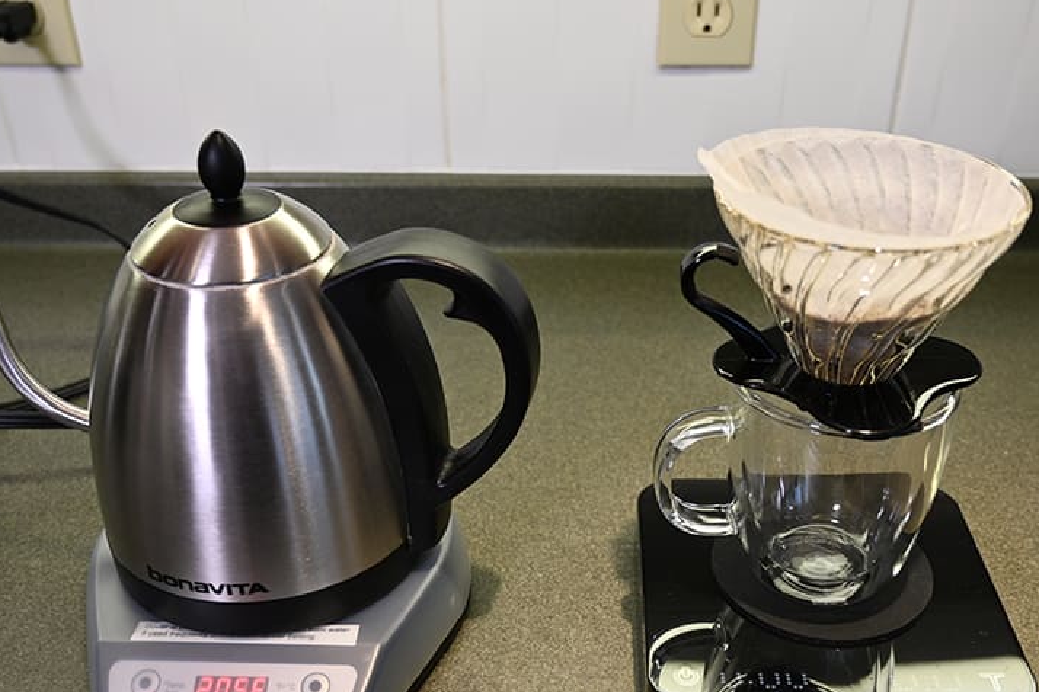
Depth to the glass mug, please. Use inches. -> Approx. 21.8 inches.
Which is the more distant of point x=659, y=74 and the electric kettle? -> Point x=659, y=74.
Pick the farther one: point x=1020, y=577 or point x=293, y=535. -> Point x=1020, y=577.
